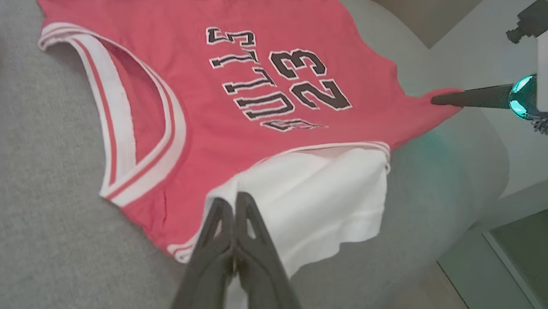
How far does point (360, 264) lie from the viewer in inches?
10.71

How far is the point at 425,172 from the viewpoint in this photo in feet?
1.299

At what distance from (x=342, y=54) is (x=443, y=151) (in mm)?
202

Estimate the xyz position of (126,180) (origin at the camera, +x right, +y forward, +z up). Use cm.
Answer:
(-9.8, 18.2, -1.7)

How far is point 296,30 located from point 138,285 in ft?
1.155

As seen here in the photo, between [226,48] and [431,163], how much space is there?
30.4 cm

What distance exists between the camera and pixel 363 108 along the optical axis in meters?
0.371

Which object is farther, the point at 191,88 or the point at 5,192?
the point at 191,88

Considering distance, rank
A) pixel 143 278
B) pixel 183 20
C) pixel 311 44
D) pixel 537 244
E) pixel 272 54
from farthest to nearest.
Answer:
pixel 537 244, pixel 311 44, pixel 272 54, pixel 183 20, pixel 143 278

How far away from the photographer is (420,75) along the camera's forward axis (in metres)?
0.549

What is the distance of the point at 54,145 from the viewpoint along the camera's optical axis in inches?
6.72

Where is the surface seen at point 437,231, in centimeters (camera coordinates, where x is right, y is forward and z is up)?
(19.2, 36.6, -9.2)

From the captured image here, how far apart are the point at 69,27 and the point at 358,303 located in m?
0.328

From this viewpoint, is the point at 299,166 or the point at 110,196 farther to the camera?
the point at 110,196

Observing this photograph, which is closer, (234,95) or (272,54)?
(234,95)

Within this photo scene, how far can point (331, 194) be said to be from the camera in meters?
0.135

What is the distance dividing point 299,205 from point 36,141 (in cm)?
17.0

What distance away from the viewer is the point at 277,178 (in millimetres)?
125

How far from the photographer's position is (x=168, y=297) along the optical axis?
168 millimetres

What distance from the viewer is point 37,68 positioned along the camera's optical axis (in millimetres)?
192

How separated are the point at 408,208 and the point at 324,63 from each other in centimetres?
19.7

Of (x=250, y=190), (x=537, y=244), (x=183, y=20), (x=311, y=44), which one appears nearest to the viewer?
(x=250, y=190)

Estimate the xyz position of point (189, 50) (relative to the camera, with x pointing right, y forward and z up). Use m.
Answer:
(-0.080, 0.274, 0.098)
